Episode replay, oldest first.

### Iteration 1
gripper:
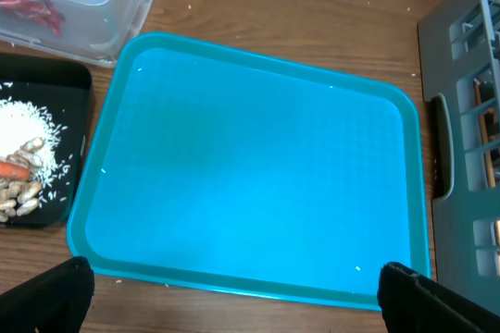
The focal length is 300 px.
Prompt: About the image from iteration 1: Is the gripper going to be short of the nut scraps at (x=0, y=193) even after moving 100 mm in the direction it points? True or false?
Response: true


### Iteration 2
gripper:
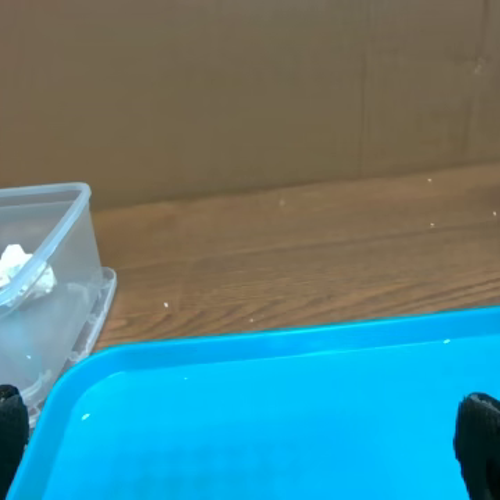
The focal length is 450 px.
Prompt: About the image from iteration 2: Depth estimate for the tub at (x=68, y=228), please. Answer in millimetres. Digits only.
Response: 328

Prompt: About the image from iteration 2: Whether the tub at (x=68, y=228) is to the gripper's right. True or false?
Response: false

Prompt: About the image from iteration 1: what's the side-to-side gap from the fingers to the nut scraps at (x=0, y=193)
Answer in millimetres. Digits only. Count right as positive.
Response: -246

